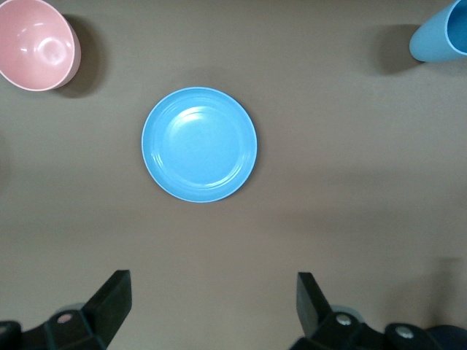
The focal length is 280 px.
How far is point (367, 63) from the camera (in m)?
0.470
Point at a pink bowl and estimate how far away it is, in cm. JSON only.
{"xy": [35, 43], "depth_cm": 46.7}
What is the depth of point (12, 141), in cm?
51.6
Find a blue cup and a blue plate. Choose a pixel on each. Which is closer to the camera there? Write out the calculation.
Blue cup: at (441, 32), depth ≈ 37.5 cm
Blue plate: at (200, 145), depth ≈ 50.1 cm
Comparison: 37.5 < 50.1
Answer: blue cup
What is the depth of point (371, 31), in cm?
46.1
